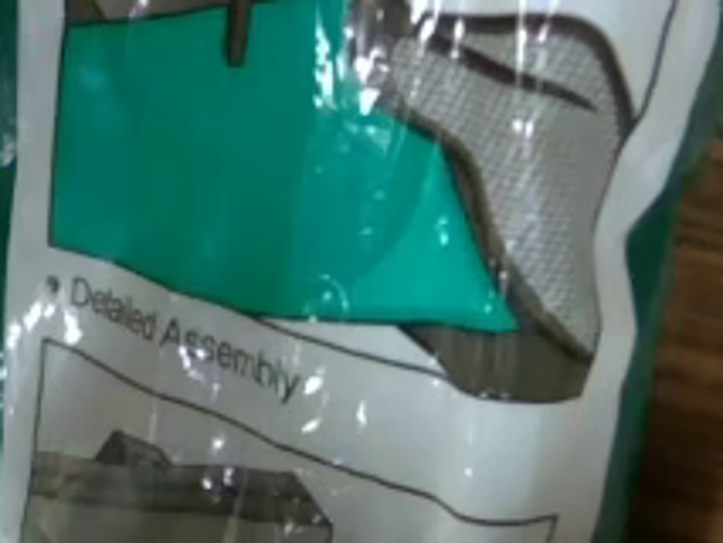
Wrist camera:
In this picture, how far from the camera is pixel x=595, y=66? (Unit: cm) 8.0cm.
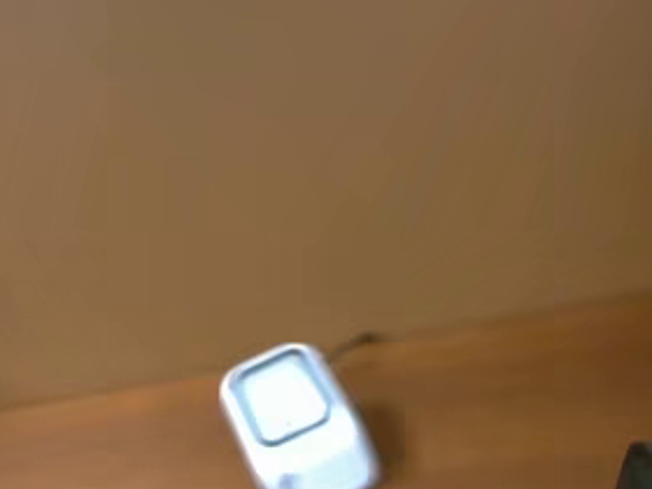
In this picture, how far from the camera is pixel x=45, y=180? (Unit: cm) 72.5cm.
